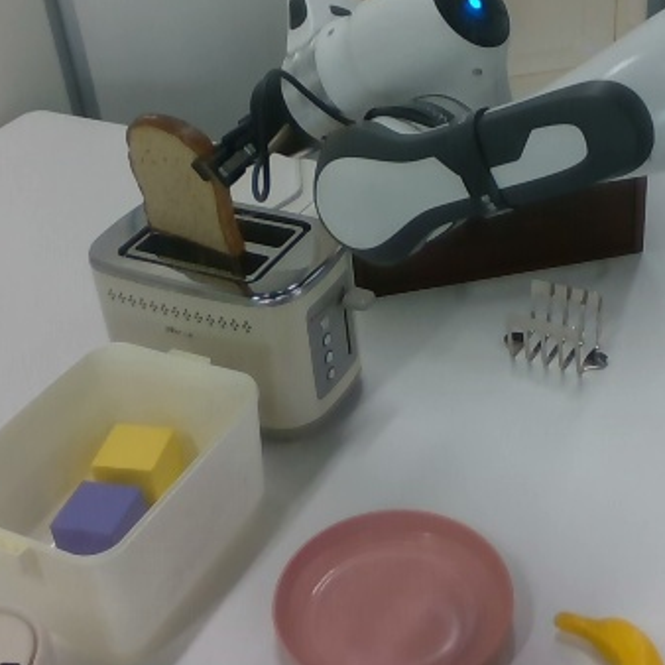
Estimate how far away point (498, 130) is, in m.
0.738
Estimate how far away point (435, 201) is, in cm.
77.8
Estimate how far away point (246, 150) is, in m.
1.000
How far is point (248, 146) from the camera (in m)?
0.998
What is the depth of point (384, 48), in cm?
84.7
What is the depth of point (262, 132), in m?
0.978
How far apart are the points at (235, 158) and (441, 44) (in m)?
0.247
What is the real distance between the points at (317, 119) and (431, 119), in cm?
12.2
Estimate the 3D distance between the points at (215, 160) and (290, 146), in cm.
6.5
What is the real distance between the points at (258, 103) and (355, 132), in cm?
18.6
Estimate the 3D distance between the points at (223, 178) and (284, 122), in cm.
7.8
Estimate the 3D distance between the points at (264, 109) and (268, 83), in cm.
2.2
